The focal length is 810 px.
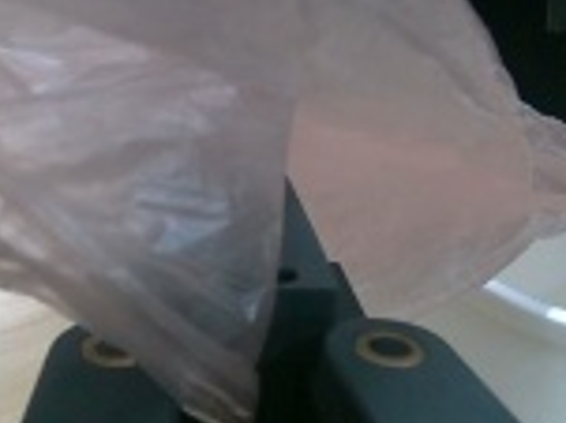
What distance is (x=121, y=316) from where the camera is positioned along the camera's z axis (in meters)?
0.075

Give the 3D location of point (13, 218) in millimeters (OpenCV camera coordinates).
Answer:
(-26, 1, 75)

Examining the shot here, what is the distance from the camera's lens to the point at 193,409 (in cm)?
7.6

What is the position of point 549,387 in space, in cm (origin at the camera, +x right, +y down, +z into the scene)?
(7.2, 4.9, 24.9)

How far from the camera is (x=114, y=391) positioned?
0.070 m

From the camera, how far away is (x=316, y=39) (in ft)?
0.391

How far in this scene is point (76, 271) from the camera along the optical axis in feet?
0.244

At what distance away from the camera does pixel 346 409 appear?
0.226ft

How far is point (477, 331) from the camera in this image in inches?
9.67

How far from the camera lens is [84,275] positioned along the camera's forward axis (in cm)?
7.4

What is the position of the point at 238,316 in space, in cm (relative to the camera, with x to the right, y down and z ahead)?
(-0.5, 1.0, 7.8)

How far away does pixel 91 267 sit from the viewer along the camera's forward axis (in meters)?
0.074
